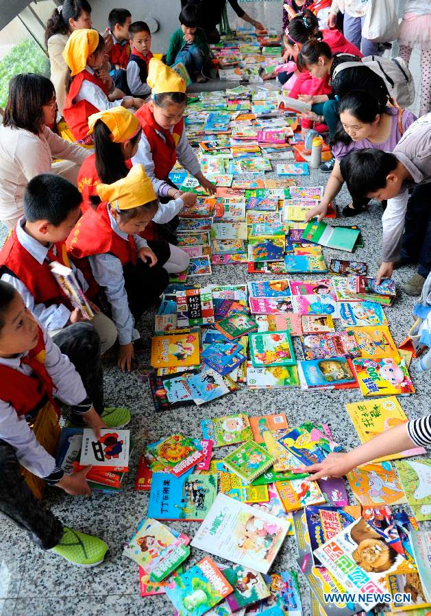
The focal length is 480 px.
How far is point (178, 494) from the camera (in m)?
1.709
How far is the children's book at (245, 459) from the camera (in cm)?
179.0
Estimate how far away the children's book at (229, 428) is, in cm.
192.1
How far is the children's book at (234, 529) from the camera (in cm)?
158.7
